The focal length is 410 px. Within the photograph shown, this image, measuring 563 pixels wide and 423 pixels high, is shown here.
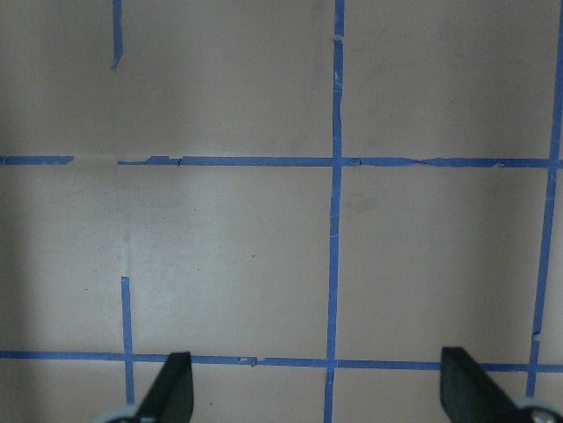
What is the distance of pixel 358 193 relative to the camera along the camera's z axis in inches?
18.27

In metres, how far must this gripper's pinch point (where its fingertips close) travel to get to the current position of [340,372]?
0.372

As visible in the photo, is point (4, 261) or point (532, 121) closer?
point (532, 121)

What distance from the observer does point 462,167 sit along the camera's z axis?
455mm

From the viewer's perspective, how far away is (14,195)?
48.1 centimetres

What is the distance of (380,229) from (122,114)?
0.321m

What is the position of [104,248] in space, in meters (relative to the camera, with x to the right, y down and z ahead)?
(-0.213, 0.043, 0.487)

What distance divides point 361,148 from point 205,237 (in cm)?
20.6

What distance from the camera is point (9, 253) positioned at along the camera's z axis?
49.3 centimetres

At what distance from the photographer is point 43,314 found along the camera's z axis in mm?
503

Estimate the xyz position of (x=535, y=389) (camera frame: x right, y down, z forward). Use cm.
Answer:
(30.8, 21.5, 49.5)

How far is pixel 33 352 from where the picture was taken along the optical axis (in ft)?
1.678

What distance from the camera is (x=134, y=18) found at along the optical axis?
441mm

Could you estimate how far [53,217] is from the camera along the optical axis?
483 mm

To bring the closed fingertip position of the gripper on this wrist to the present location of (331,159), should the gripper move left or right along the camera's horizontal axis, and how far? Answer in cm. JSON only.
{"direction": "right", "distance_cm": 4.2}

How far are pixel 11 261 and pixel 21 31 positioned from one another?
266 millimetres

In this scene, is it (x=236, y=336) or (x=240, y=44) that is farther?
(x=236, y=336)

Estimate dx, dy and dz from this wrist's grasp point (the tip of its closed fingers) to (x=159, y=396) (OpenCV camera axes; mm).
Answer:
(-47, -6, -45)

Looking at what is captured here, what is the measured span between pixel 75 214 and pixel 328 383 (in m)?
0.368

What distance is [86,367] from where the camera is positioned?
51.2 centimetres

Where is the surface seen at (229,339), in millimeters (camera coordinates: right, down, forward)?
(-66, 155, 500)

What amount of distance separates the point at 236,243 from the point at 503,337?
33.8cm

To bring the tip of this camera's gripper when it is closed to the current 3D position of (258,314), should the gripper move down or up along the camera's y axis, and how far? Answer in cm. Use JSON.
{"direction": "down", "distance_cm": 6.4}

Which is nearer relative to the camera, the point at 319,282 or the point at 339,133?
the point at 339,133

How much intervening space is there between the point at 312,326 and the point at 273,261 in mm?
94
